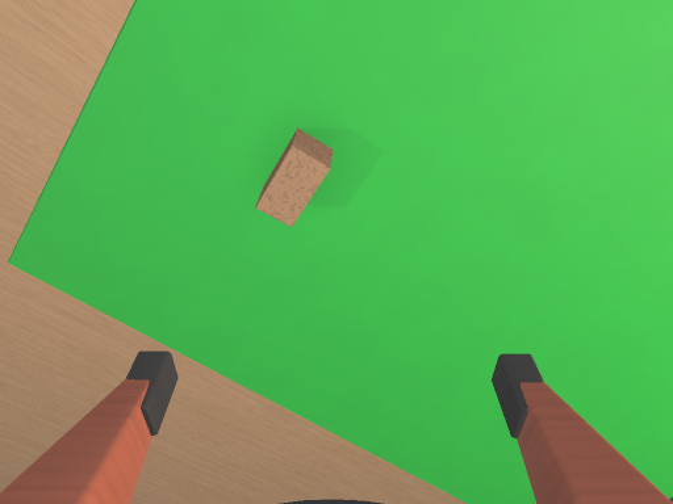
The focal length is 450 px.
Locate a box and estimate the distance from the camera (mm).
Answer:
(295, 177), 373 mm

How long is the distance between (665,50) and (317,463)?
71.76 inches

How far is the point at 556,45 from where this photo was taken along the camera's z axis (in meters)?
0.352

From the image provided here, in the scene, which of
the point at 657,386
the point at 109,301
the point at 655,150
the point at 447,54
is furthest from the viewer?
the point at 657,386

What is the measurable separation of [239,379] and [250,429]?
49.38 inches

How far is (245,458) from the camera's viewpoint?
181.8cm

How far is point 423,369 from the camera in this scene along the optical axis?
0.561 meters

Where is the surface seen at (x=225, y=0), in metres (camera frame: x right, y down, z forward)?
(-0.085, -0.193, 0.342)

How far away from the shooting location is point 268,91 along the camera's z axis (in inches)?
14.91

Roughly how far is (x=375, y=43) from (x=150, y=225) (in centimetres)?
27.9

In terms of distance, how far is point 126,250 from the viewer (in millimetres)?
475

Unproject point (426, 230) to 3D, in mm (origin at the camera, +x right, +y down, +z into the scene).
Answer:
(90, -22, 449)

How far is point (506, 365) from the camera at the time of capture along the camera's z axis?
12.6cm

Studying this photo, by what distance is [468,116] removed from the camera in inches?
15.15

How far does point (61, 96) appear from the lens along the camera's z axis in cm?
103.0

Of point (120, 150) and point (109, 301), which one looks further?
point (109, 301)

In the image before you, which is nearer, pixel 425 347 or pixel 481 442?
pixel 425 347

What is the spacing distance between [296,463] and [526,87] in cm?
179.8
